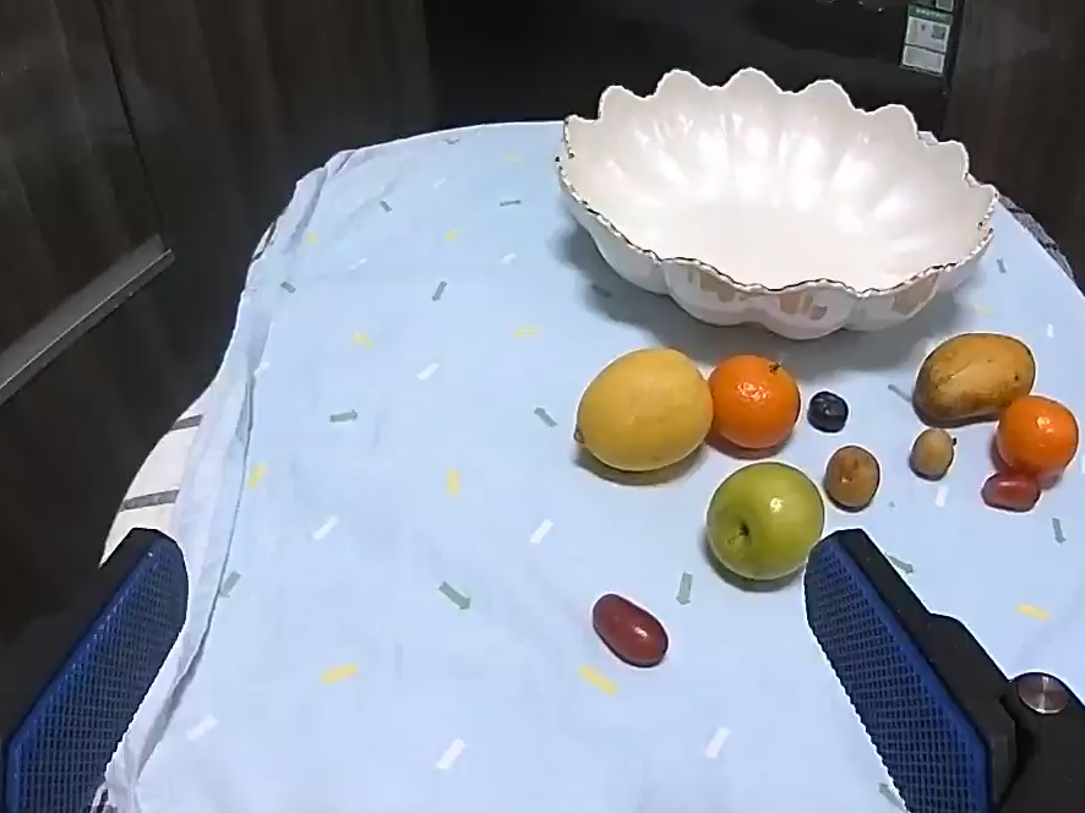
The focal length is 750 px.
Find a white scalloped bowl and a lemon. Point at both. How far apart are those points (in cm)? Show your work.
White scalloped bowl: pixel (800, 214), depth ≈ 50.4 cm
Lemon: pixel (643, 414), depth ≈ 31.8 cm
Offset in the image plane ≈ 19.2 cm
Depth offset = 50.4 - 31.8 = 18.6 cm
Total distance = √(offset in the image plane² + depth offset²) = √(19.2² + 18.6²) = 26.7 cm
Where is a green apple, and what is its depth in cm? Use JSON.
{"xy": [765, 513], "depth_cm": 27.2}
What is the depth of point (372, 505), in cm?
33.5
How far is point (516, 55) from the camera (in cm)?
83.0
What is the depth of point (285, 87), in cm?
74.7
